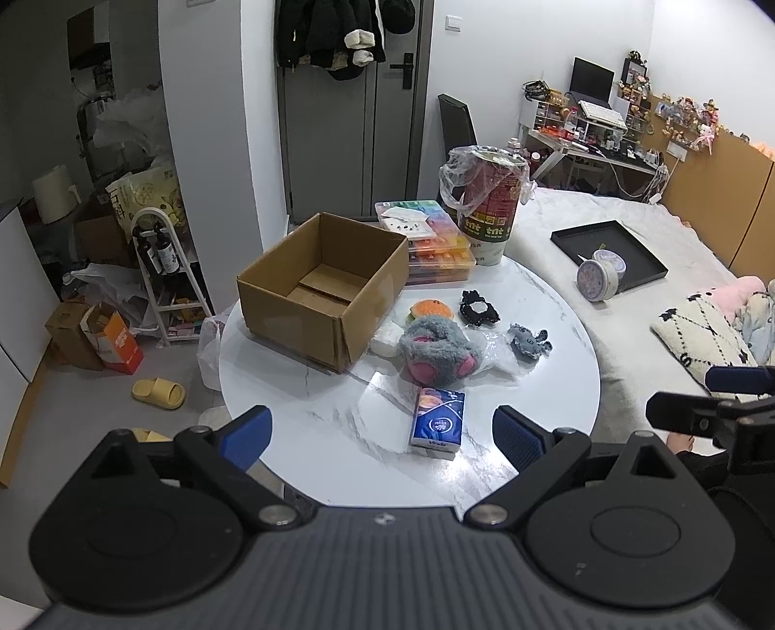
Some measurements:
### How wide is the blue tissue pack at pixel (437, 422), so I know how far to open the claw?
roughly 0.054 m

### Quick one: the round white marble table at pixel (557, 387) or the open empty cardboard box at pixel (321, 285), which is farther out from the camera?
the open empty cardboard box

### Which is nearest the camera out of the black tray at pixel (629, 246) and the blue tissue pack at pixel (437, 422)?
Looks like the blue tissue pack.

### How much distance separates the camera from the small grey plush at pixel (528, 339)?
The small grey plush at pixel (528, 339) sits about 0.479 m away.

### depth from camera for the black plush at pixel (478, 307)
0.529 m.

